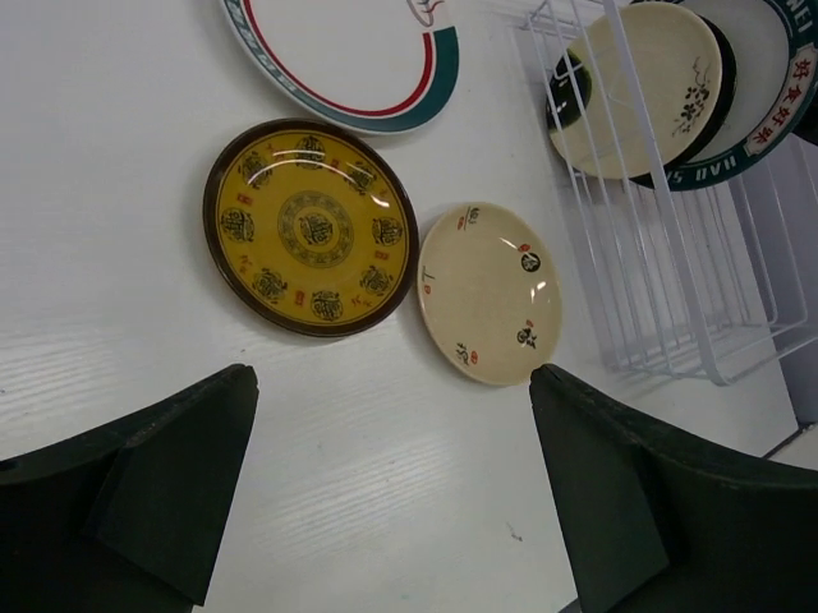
Could you tell me whether the plate at (311,229) would fit into a gap 30 centimetres wide?
Yes.
Checking: how far is the plate at (311,229) from my camera right now, in centimeters?
The camera is 34.1 centimetres from the plate at (311,229).
How far back from the lens is the dish rack, in centimeters?
Looks like 37.9 centimetres.
